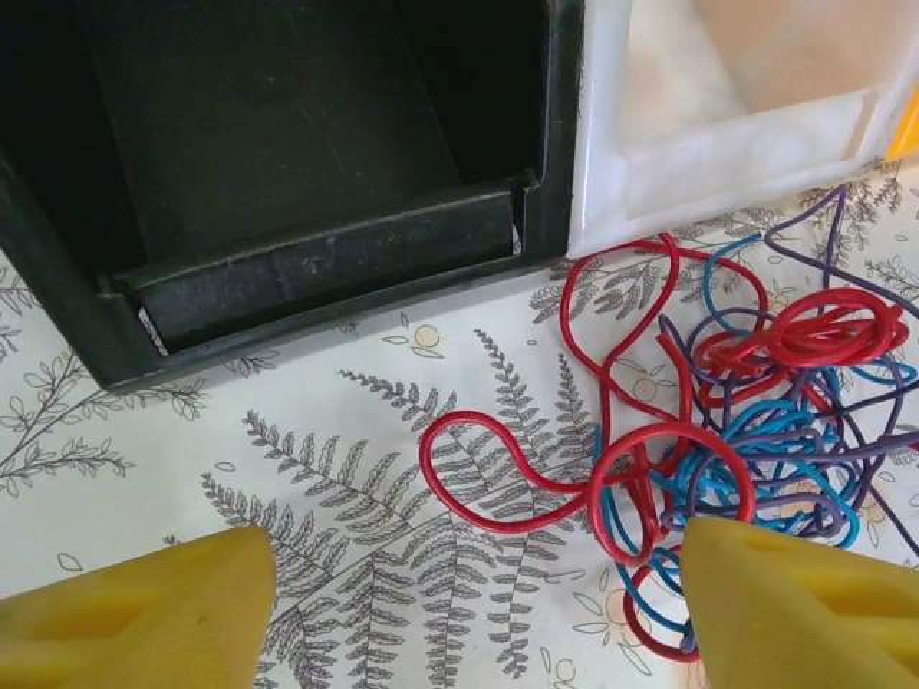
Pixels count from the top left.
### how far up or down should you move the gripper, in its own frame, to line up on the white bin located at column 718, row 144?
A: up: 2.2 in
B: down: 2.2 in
A

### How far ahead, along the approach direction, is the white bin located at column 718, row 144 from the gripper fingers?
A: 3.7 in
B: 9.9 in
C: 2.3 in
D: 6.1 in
A

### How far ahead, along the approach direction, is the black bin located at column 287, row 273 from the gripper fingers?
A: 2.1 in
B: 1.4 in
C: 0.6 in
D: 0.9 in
A

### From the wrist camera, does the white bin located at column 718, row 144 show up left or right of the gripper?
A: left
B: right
B

